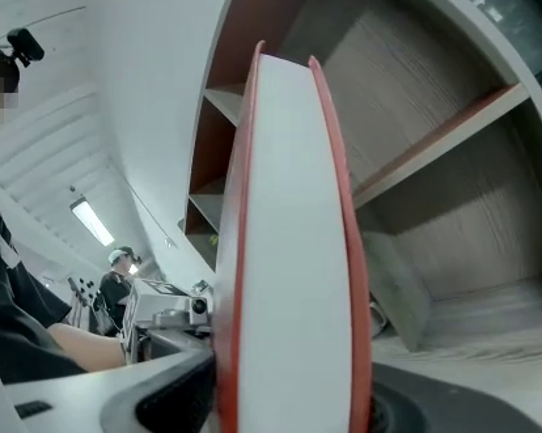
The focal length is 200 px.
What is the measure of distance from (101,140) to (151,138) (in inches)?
57.55

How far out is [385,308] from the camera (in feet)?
0.841

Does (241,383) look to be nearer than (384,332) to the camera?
Yes

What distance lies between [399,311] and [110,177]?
2.893 meters

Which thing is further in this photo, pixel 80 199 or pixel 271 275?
pixel 80 199

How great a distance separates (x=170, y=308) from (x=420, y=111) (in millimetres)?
406

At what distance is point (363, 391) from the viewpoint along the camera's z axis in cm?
5.1

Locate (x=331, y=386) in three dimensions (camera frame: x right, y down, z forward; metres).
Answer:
(0.022, 0.058, 0.052)

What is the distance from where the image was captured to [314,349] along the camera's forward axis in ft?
0.186

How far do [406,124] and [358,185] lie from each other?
12.4 cm

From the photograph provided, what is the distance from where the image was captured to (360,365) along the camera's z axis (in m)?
0.056

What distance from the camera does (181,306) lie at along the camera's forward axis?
20.3cm

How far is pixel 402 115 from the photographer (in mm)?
249

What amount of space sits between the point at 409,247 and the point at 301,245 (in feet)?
1.168

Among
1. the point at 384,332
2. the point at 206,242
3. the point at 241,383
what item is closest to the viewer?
the point at 241,383

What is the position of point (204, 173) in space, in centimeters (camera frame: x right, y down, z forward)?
(-17.4, -11.9, 51.7)

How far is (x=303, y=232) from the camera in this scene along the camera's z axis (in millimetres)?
77

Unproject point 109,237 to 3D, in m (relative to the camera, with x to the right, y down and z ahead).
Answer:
(-2.251, 0.200, 2.283)

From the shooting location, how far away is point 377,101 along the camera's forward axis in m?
0.263

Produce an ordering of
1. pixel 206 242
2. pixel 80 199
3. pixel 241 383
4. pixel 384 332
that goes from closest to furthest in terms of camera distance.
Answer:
pixel 241 383
pixel 384 332
pixel 206 242
pixel 80 199

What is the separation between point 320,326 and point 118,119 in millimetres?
1658

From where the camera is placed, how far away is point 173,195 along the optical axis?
1078 millimetres

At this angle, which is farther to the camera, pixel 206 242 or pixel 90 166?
pixel 90 166
